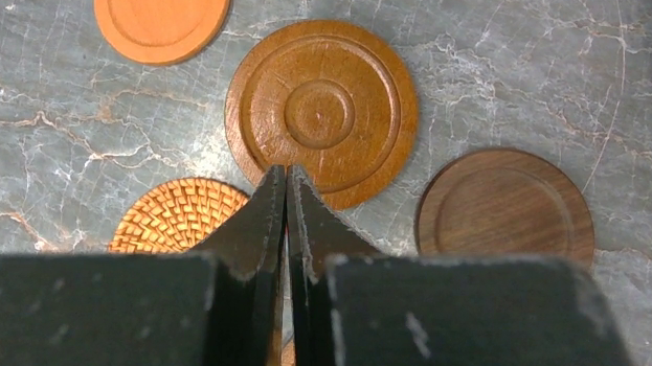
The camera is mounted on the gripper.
(1) Sorting detections by x descending, would the woven coaster at column 179, row 214 come after or before an object sitting exactly at the image centre?
Solution: after
(2) Seen through the front of a slide of this image, which side holds the woven coaster at column 179, row 214, left or right?
Solution: left
